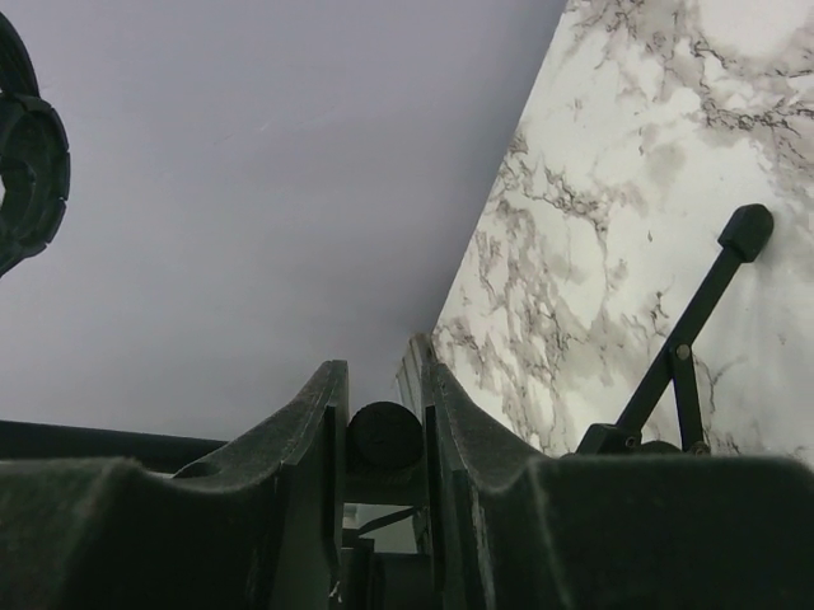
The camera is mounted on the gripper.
Prompt: Lateral shift needed to align the end effector with the black joint at pixel (747, 231) (centimeters)?
Response: right by 14

Prompt: Suppose you drive the end effector forward by 3 cm. Would you still come up short of the black joint at pixel (747, 231)? Return a boolean.
Response: True

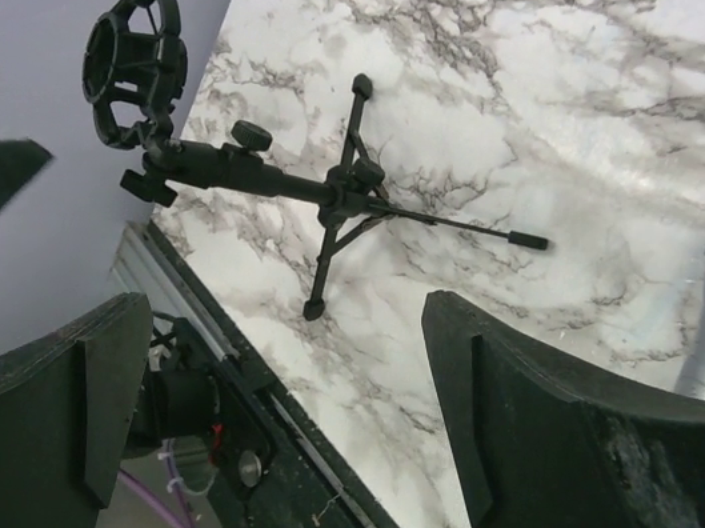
Prompt: Lateral shift needed to align the end effector with the slim tripod stand at pixel (145, 60) (centimeters)?
Response: left by 8

Prompt: Suppose you drive the end effector forward by 7.6 cm. Would you still come up short of the slim tripod stand at pixel (145, 60)? Return a boolean.
Response: True

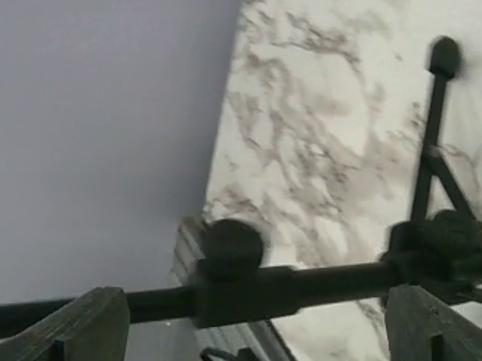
Prompt: Lateral shift needed to align the end effector with the black joint at pixel (445, 51) (centimeters)?
Response: right by 9

Prompt: Suppose you drive the end effector forward by 10 cm. Would you still come up short of the black joint at pixel (445, 51)? Return a boolean.
Response: True

